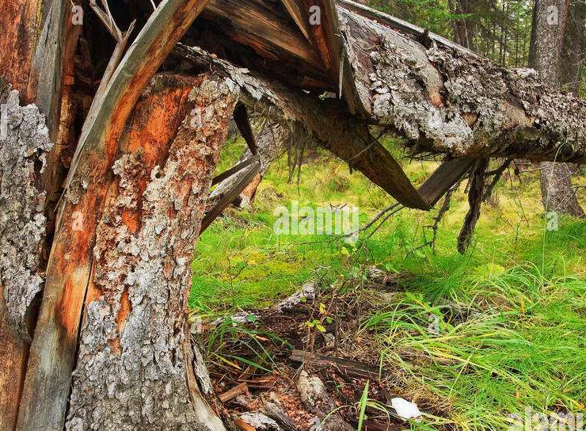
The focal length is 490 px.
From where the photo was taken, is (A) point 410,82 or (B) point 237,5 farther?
(A) point 410,82

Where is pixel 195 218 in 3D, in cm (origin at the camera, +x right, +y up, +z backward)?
(-35, -2, -179)

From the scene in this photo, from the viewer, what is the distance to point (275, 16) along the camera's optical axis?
185 cm

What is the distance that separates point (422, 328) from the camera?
2.55m

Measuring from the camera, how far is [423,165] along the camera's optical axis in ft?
27.7

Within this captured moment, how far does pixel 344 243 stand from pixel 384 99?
1679mm

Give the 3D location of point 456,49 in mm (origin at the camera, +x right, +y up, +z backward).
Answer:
(853, 852, -2568)

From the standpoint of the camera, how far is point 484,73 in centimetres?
261

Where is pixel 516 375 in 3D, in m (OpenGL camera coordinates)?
(1.05, -0.75, -2.18)

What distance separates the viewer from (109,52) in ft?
5.89

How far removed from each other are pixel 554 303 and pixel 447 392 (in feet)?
3.66

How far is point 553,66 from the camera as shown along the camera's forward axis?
7171 mm

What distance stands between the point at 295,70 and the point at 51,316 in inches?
50.8

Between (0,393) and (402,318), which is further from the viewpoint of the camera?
(402,318)

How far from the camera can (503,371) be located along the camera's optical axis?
7.06 feet

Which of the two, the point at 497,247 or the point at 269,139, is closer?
the point at 269,139

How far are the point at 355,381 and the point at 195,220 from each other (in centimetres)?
107

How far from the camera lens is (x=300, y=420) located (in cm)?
198

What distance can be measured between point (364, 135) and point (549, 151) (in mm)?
1472

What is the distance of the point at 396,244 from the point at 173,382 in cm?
268

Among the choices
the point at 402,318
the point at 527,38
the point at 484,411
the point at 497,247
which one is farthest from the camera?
the point at 527,38

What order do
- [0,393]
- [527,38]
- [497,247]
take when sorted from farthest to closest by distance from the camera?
[527,38], [497,247], [0,393]

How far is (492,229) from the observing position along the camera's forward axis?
18.3 ft
